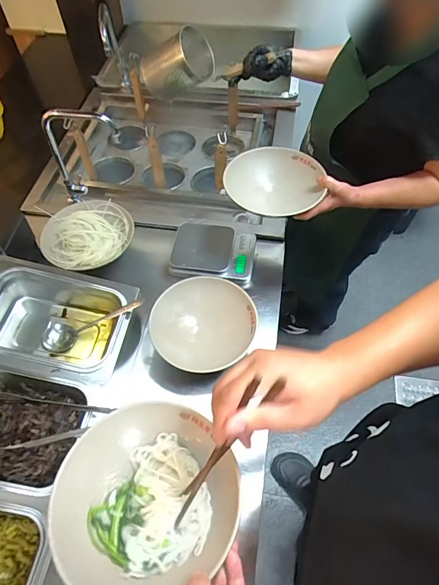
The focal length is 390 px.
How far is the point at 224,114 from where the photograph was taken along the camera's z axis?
1.273 meters

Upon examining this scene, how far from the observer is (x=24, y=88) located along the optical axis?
64.35 inches

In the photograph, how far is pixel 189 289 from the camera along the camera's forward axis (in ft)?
2.680

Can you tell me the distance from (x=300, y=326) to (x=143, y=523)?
4.585ft

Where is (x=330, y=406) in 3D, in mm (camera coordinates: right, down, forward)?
(102, 105, 359)

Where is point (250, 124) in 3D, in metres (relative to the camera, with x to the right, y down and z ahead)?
(0.105, -0.562, 1.311)

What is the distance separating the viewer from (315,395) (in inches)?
13.89

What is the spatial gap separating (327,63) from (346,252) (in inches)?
20.06

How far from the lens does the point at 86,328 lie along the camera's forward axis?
0.759 meters

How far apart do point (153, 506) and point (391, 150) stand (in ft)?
2.681

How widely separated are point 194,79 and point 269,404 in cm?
92.6

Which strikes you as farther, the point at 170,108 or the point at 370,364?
the point at 170,108

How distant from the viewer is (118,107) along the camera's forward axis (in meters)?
1.272

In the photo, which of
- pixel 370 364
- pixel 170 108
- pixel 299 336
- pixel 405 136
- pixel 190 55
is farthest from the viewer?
pixel 299 336

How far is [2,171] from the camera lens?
1169mm

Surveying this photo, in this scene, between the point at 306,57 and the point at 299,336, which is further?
the point at 299,336

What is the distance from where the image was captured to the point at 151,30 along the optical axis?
59.96 inches

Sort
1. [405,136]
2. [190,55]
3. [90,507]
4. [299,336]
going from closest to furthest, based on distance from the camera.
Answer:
1. [90,507]
2. [405,136]
3. [190,55]
4. [299,336]

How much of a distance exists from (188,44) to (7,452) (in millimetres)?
963

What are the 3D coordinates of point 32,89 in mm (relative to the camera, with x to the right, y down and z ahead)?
(-793, -859, 1662)

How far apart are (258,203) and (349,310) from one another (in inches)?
51.60

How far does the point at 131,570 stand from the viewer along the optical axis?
0.415 meters

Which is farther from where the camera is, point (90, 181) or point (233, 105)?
point (233, 105)
